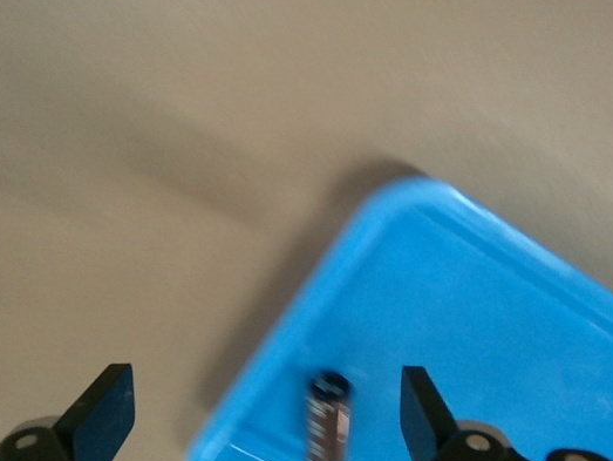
Could you check which is nearer to the camera, the capacitor or pixel (610, 85)? Pixel (610, 85)
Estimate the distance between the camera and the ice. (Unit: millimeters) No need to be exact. I can't tell, because I don't see any ice.
